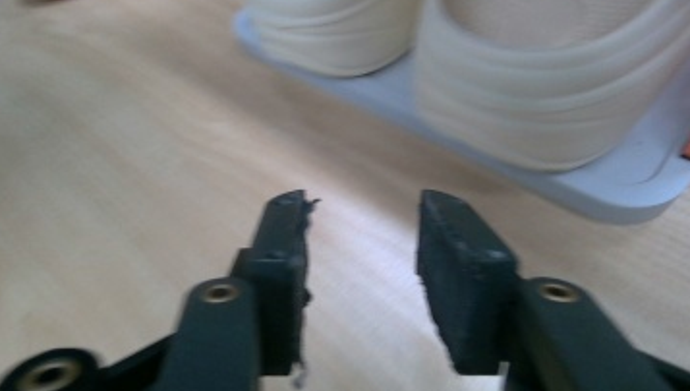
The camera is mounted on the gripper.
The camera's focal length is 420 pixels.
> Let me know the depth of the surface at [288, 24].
I'd say 185 mm.
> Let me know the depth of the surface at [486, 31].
I'd say 163 mm.
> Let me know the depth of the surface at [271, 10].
I'd say 185 mm.
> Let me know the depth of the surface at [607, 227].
I'd say 159 mm.
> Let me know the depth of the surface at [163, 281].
I'd say 181 mm.
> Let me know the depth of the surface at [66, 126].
I'd say 251 mm.
